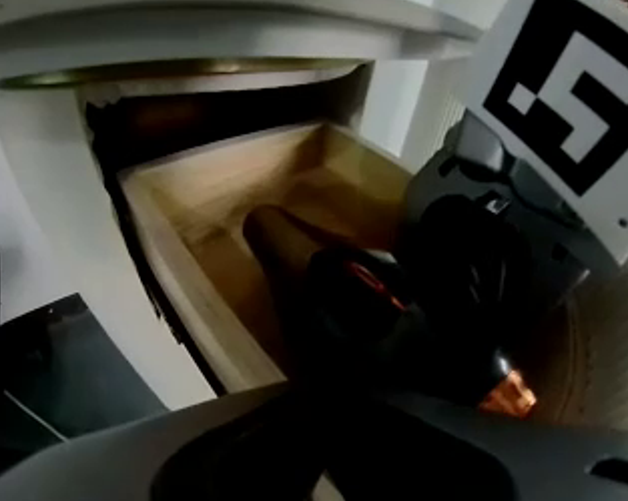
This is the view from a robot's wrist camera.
Operator: Is the gap between the camera and point (574, 249) smaller than 0.09 m?
A. Yes
B. No
Robot: B.
Operator: camera distance: point (476, 151) less than point (586, 135)?
A. Yes
B. No
Robot: B.
Operator: Say the depth of point (574, 117).
A. 0.072 m
B. 0.476 m
C. 0.136 m
D. 0.254 m
Robot: A.
Operator: Which of point (73, 407) and point (524, 11) is at the front, depth-wise?
A. point (73, 407)
B. point (524, 11)
Robot: B.
Operator: please estimate depth for point (574, 99)
A. 0.144 m
B. 0.070 m
Robot: B.
Operator: Measure how far point (574, 249) and point (574, 117) are from each other.
A. 0.067 m
B. 0.036 m
Robot: A.
Operator: I'd like to know the distance between point (73, 407) and point (524, 11).
A. 0.537 m
B. 1.480 m
C. 0.891 m
D. 0.323 m
Robot: B.
